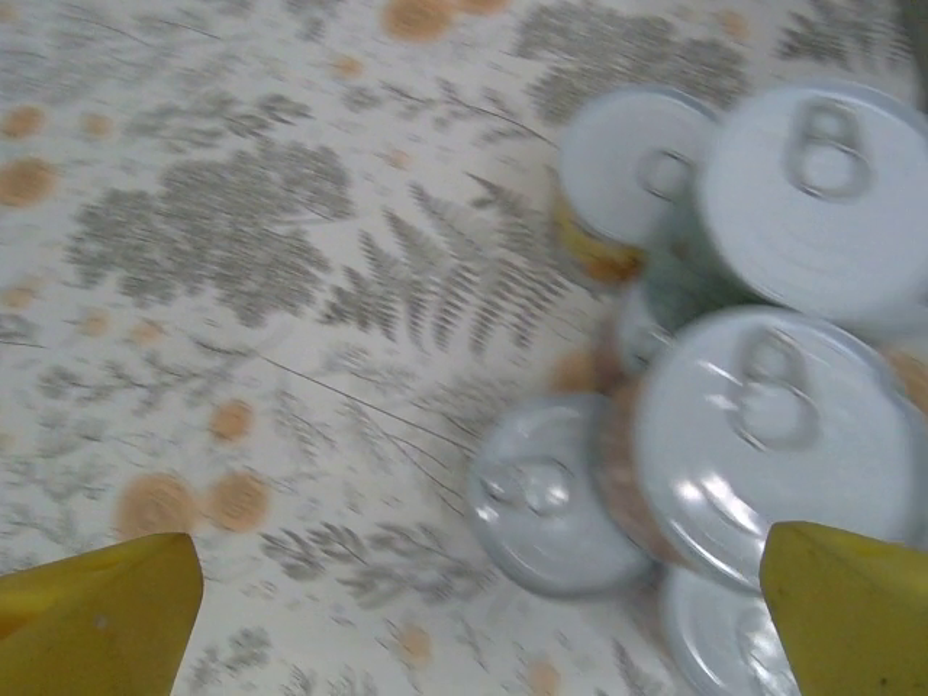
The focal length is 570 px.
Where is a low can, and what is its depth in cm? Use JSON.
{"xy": [551, 500], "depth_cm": 20.4}
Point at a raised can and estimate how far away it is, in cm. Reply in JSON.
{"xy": [776, 437], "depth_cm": 14.6}
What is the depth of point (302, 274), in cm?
29.3
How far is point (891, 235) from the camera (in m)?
0.16
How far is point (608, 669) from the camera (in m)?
0.24
